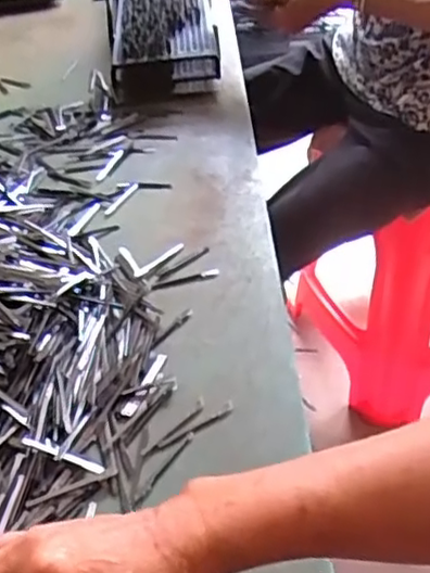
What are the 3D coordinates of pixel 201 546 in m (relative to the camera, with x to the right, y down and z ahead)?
(-0.006, 0.120, 0.324)

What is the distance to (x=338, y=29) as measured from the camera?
1.141 meters

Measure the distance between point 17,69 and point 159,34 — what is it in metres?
0.272

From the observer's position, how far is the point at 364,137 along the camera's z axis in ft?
3.212

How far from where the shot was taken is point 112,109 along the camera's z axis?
0.942m

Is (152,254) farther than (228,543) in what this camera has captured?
Yes

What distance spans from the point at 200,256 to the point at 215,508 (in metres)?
0.389

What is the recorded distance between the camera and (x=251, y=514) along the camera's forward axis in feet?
1.087

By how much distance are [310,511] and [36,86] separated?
0.880m

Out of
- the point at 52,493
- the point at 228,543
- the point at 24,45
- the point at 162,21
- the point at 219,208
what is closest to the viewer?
the point at 228,543

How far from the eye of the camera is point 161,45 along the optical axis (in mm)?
950

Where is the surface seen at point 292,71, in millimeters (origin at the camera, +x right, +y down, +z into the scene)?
(135, -376, 1186)

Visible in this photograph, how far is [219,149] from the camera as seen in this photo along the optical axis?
0.847m

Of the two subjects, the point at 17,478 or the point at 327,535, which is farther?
the point at 17,478

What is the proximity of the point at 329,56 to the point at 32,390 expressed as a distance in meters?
0.821

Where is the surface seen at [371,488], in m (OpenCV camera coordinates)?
(0.075, 0.097, 0.340)

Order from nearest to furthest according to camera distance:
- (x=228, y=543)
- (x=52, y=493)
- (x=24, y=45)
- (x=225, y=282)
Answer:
(x=228, y=543), (x=52, y=493), (x=225, y=282), (x=24, y=45)

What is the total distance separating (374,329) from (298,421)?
710mm

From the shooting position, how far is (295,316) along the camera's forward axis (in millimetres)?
1467

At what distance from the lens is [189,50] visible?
93.8cm

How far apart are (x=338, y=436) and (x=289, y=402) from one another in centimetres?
77.4

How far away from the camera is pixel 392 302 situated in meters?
1.181
